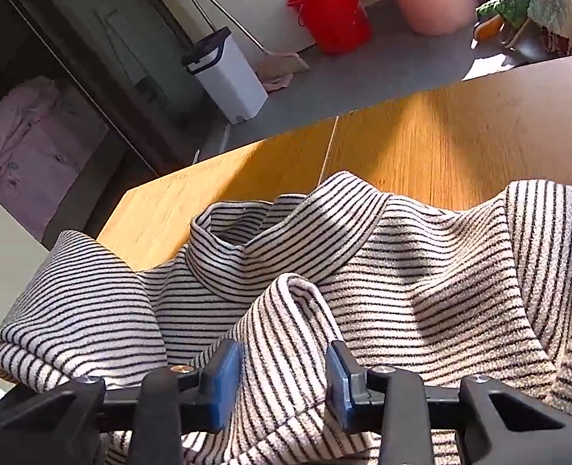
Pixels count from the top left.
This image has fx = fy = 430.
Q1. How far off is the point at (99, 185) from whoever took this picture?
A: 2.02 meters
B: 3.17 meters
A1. A

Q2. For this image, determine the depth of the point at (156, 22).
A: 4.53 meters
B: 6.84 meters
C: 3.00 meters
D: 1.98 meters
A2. D

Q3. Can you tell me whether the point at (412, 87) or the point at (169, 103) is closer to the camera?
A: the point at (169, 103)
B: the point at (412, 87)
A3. B

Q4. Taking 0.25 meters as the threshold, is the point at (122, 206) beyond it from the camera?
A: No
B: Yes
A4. B

